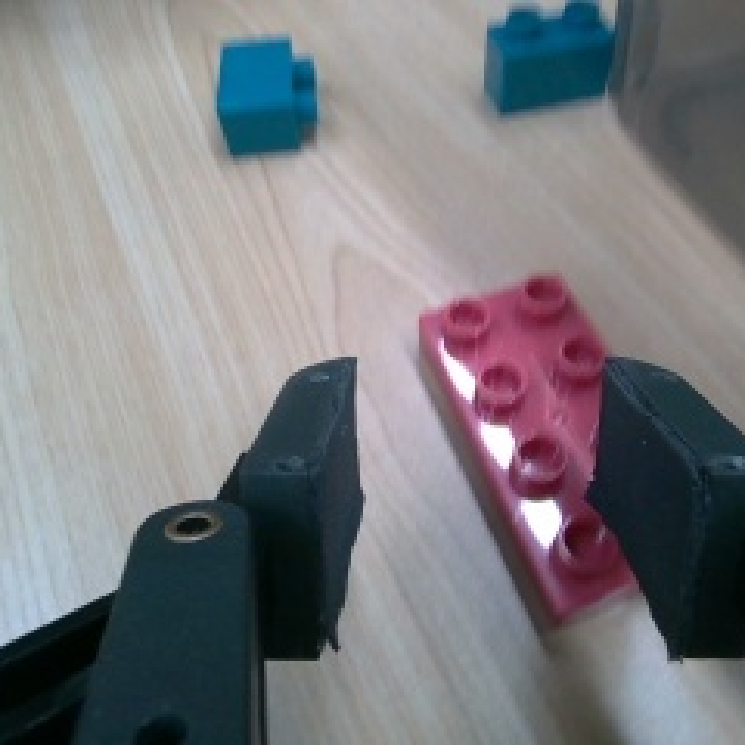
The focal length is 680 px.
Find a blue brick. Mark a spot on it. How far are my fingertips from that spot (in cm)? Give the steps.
Where the fingertips would meet: pixel (476, 423), depth ≈ 11.2 cm
Blue brick: pixel (268, 110), depth ≈ 17.0 cm
Ahead = object depth - fingertip depth = 17.0 - 11.2 = 5.8 cm
Right of the fingertips ≈ -4.8 cm
Down from the fingertips ≈ -7.5 cm
Distance = √(ahead² + right² + down²) = √(5.8² + (-4.8)² + (-7.5)²) = 10.6 cm
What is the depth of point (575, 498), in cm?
10.0
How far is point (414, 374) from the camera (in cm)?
13.9
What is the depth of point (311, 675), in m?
0.107
